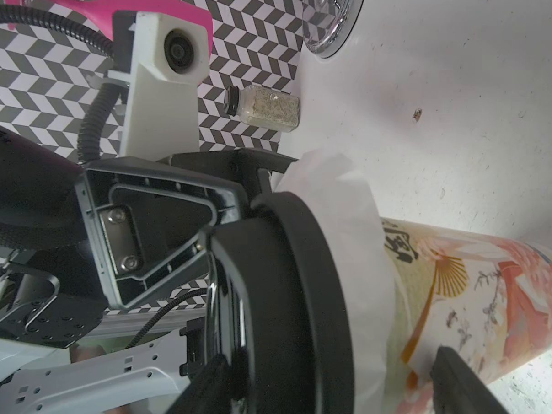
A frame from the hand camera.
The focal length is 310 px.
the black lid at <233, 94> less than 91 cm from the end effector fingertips yep
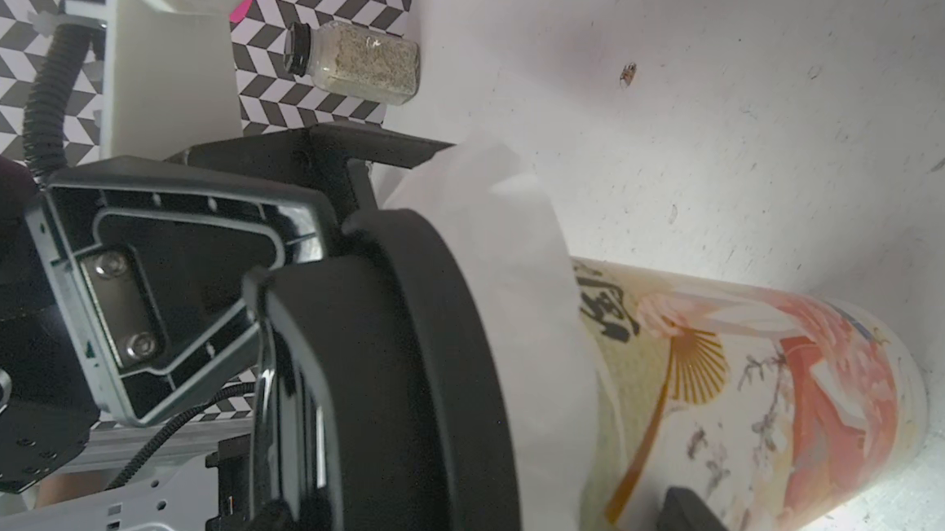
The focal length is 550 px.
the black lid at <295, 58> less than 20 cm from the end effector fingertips nope
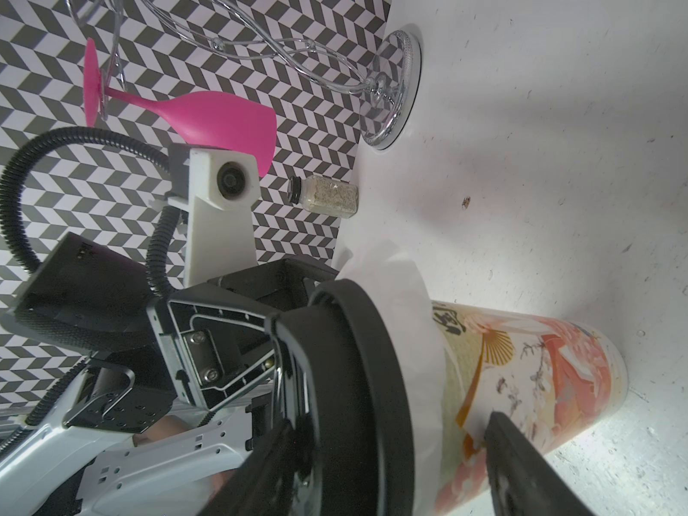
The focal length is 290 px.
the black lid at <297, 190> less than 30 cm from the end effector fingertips nope
